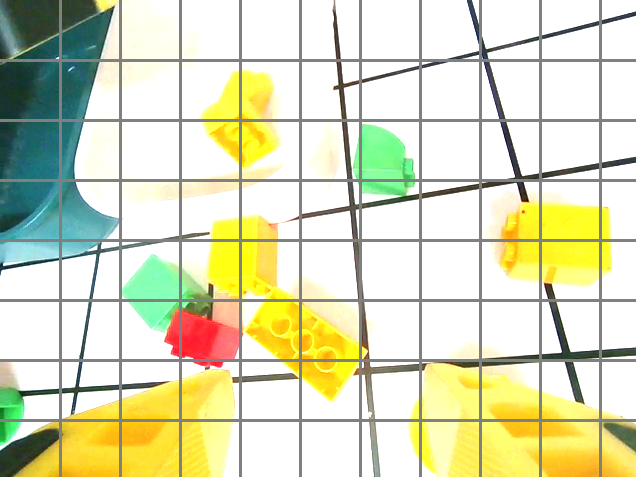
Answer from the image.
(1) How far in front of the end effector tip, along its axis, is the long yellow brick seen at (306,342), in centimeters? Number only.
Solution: 9.9
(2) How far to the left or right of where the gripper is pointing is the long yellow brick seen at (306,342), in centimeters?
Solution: left: 0.8
